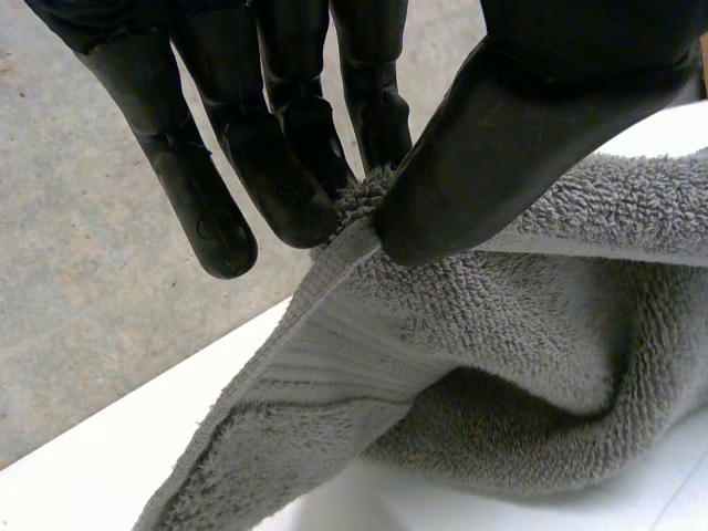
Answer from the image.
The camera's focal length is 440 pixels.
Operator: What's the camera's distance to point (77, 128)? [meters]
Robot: I'd estimate 0.523 meters.
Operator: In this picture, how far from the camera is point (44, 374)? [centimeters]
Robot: Close to 53.0 centimeters.
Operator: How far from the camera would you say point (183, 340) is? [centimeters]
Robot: I'd say 60.4 centimeters.
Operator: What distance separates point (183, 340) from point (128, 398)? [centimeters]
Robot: Roughly 9.8 centimeters in a straight line.
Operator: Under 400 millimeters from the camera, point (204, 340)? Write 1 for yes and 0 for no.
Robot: 0
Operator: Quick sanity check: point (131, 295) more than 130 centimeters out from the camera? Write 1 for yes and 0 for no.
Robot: 0
